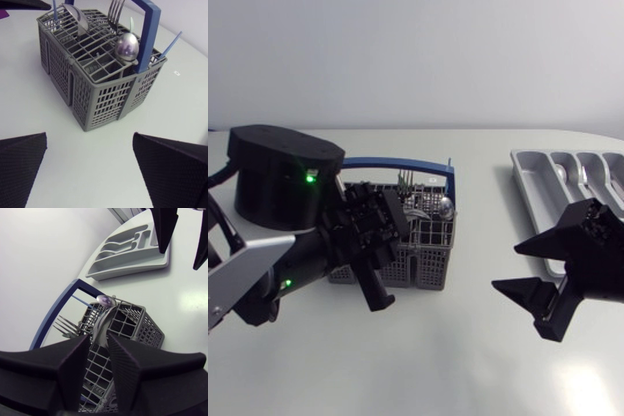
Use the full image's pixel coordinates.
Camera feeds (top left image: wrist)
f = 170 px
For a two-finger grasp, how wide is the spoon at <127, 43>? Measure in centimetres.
2.9

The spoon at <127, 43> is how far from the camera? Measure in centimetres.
18.5

